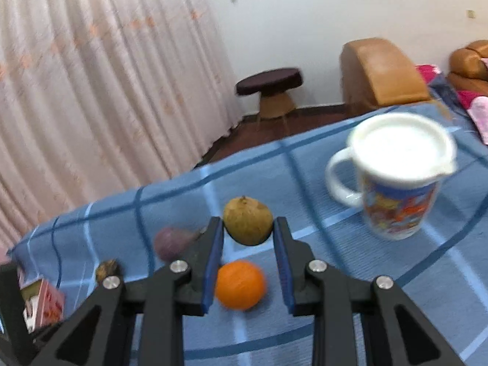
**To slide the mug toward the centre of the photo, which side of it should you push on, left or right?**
Right.

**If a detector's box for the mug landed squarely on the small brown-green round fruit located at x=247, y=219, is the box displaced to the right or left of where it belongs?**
Left.

